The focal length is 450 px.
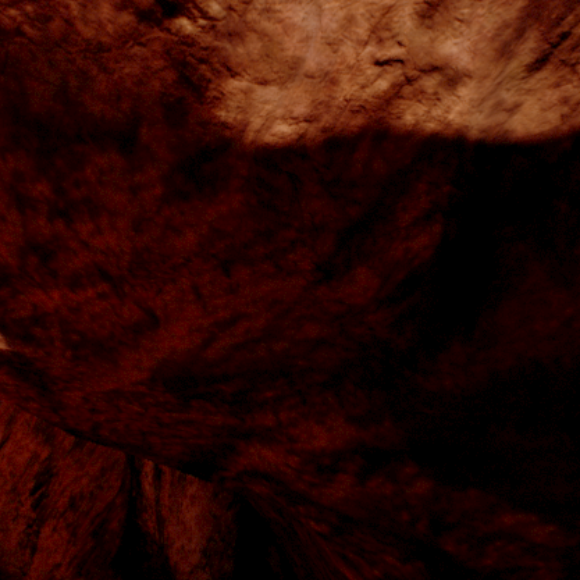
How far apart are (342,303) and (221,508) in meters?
5.83

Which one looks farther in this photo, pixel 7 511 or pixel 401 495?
pixel 7 511

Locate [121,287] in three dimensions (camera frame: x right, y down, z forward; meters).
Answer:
(-0.63, -0.01, 1.63)

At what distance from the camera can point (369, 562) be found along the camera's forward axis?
252 cm

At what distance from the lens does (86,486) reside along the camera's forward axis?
23.3 feet

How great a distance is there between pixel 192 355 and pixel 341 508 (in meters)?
1.20

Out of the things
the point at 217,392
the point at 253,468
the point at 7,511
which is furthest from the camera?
the point at 7,511

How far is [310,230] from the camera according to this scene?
1.36 meters

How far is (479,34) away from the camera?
112 centimetres

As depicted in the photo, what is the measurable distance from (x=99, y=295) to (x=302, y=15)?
4.06 feet

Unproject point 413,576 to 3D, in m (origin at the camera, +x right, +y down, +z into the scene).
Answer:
(0.64, 1.48, 2.34)

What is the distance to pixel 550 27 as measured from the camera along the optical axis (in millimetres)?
1141

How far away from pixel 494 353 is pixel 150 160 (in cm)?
135

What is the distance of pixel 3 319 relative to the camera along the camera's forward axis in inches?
78.0

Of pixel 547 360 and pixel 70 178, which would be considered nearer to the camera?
pixel 70 178

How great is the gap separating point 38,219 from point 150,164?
57 centimetres

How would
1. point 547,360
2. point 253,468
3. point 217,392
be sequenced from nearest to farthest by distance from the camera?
point 547,360 → point 217,392 → point 253,468

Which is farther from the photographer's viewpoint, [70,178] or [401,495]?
[401,495]

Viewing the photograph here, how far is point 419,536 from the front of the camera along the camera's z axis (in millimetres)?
2162

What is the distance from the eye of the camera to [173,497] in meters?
6.62

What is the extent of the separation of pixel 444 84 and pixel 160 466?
22.8 ft

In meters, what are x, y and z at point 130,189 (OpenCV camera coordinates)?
(-0.48, -0.30, 1.31)

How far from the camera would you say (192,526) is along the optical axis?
6.40 meters
